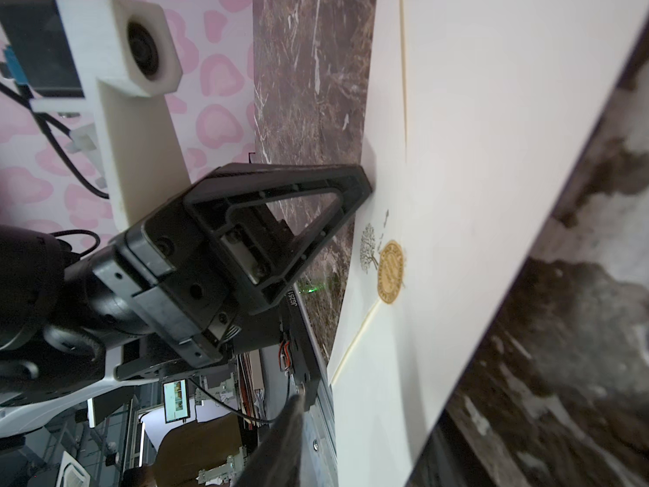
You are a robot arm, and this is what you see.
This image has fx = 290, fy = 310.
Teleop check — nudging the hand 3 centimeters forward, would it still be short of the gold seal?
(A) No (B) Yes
B
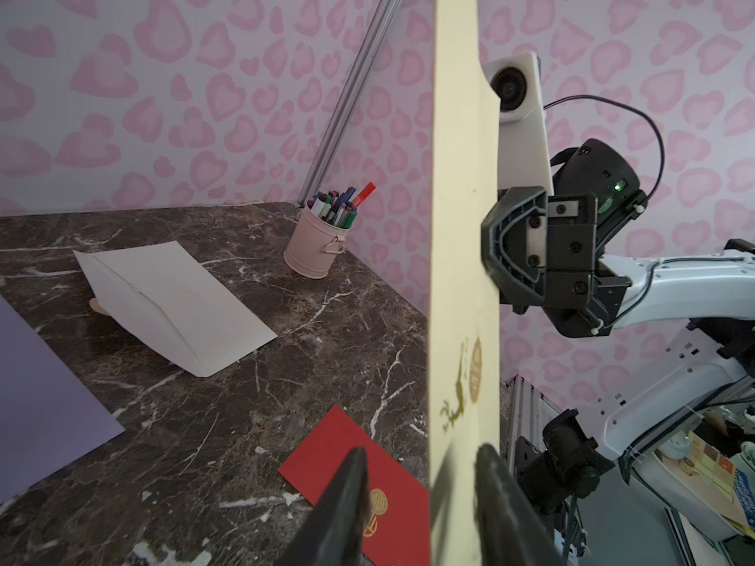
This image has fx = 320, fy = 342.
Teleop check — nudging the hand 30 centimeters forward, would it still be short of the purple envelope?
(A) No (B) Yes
A
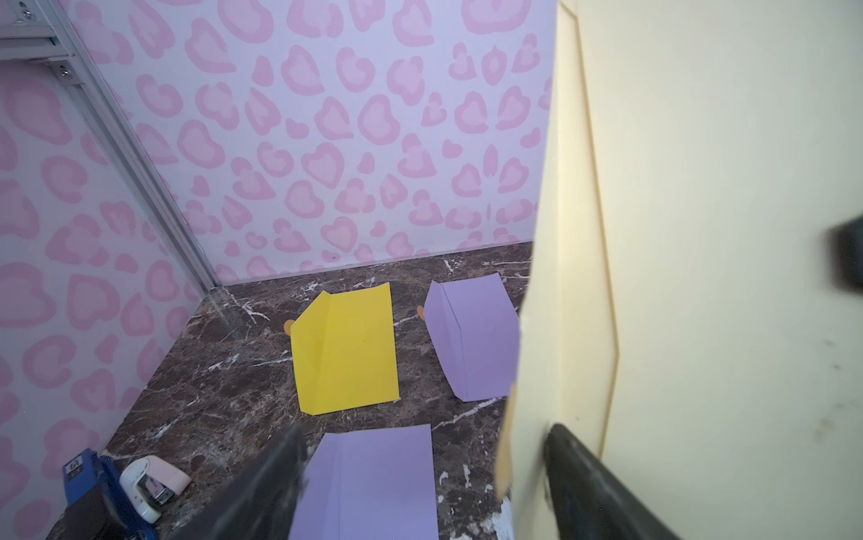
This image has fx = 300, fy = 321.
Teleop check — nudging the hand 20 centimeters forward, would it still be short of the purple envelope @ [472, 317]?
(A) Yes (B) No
A
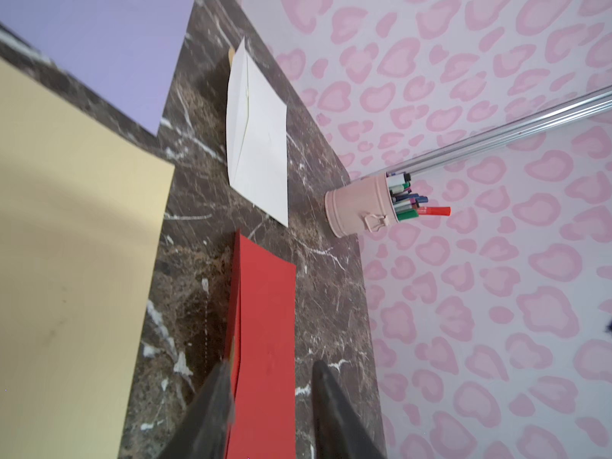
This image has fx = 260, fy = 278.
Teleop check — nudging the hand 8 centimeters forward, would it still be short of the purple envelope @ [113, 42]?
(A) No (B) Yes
B
